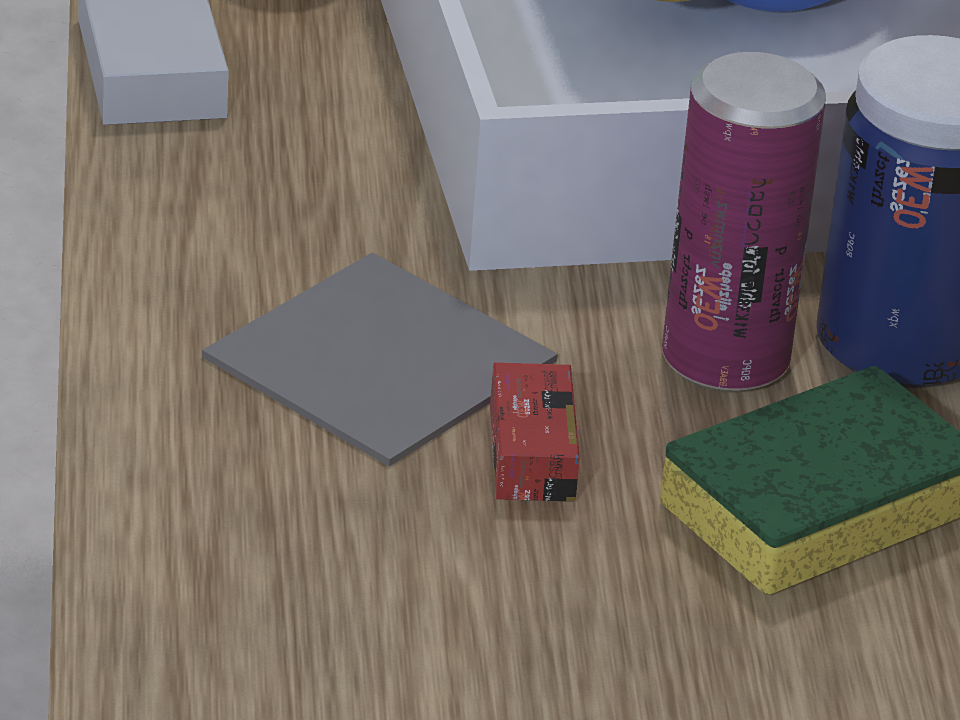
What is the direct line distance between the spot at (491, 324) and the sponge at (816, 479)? around 0.2 m
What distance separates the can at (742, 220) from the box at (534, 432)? around 0.1 m
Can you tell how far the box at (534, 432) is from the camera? around 1.5 m
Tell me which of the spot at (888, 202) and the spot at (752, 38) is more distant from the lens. the spot at (752, 38)
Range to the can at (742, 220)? around 1.5 m
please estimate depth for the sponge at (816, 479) around 1.5 m
